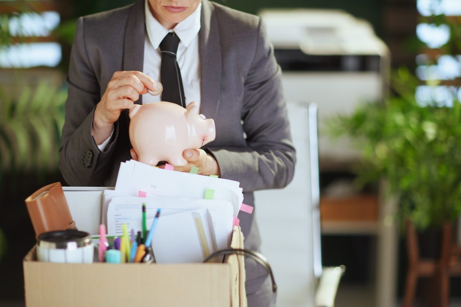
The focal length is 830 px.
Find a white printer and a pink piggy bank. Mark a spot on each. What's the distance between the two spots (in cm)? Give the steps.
White printer: pixel (328, 66), depth: about 349.2 cm
Pink piggy bank: pixel (168, 131), depth: about 143.5 cm
Difference in the image plane: about 61.5 cm
Depth difference = 349.2 - 143.5 = 205.7 cm
Distance = sqrt(difference in the image plane^2 + depth difference^2) = sqrt(61.5^2 + 205.7^2) = 214.7 cm
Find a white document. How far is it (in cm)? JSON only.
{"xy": [175, 184], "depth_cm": 144.6}
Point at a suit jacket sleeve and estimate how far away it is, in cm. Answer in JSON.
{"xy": [261, 128], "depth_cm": 179.5}
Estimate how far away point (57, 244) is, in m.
1.275
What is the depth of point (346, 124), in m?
3.113
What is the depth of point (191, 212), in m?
1.405
